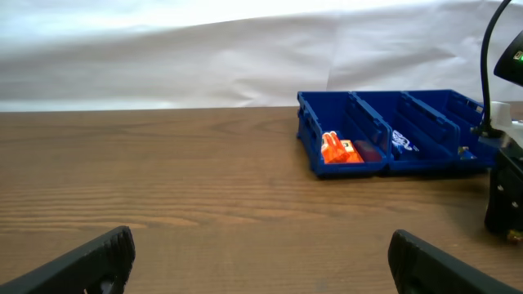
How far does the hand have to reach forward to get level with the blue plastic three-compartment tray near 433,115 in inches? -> About 12.7in
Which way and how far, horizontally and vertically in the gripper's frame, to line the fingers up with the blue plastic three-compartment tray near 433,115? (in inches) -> 9.8in right, then 2.4in down
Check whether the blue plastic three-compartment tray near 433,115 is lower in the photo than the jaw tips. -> No
